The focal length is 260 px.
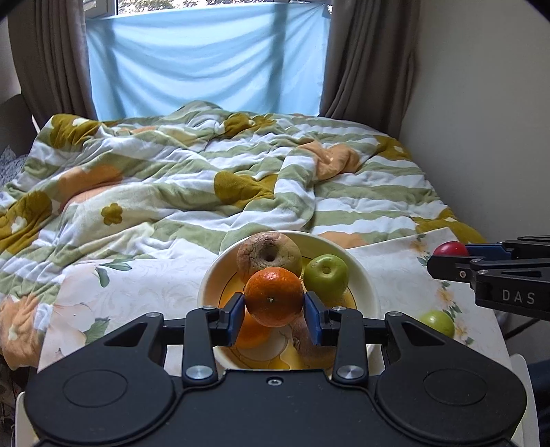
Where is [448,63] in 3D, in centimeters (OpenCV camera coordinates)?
(73.3, -74.6, 69.6)

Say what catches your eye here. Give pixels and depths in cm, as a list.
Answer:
- green apple (326, 277): 26.8 cm
- quilt-covered bed (206, 165): 70.8 cm
- cream bowl (364, 275): 29.1 cm
- orange (274, 297): 13.6 cm
- flowered tabletop (148, 285): 29.9 cm
- wrinkled brown apple (269, 253): 27.0 cm

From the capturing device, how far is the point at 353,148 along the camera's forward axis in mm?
881

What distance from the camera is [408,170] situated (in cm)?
85.3

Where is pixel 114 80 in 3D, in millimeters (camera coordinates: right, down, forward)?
(-901, -893, 1020)

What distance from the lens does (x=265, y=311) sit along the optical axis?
0.451 feet

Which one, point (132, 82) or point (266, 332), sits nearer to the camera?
point (266, 332)

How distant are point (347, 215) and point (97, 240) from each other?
2.251 feet

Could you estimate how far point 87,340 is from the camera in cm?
23.5

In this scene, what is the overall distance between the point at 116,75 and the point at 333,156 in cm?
126.0

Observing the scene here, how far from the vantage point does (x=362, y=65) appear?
1.003 metres

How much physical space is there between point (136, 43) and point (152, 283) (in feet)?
4.490

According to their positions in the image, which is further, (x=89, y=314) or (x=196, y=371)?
(x=89, y=314)

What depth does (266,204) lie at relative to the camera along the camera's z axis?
60.2 centimetres

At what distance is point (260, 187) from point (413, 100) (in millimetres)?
983

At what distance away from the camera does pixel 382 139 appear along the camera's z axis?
1.008 metres

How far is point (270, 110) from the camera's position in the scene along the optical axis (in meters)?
1.336
